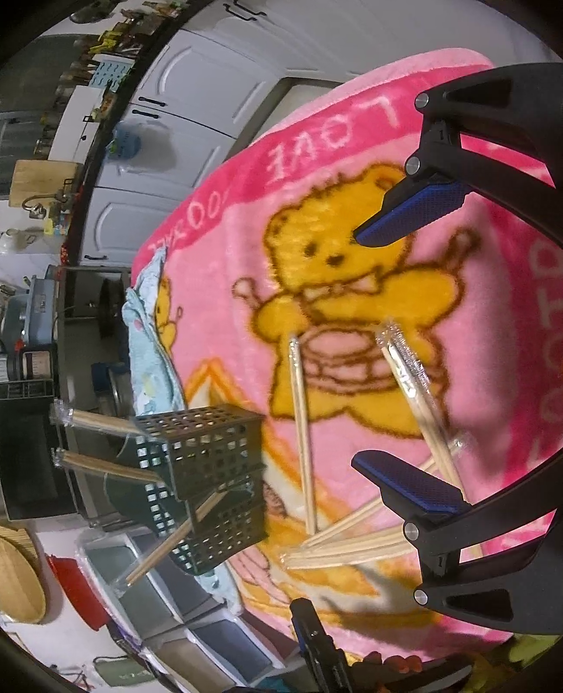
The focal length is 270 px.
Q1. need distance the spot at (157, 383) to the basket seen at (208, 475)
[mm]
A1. Roughly 243 millimeters in a straight line.

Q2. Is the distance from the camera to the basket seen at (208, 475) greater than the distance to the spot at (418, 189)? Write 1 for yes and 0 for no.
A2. 1

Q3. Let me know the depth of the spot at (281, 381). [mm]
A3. Around 244 millimeters.

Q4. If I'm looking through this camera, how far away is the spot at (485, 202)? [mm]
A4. Around 114 millimeters.

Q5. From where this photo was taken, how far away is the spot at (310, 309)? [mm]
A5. The camera is 218 millimeters from the spot at (310, 309).

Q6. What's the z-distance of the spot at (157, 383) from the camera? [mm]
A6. 406 millimeters from the camera.

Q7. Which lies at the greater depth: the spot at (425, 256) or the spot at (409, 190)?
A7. That would be the spot at (425, 256).

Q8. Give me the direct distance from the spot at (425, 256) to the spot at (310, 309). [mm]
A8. 103 millimeters

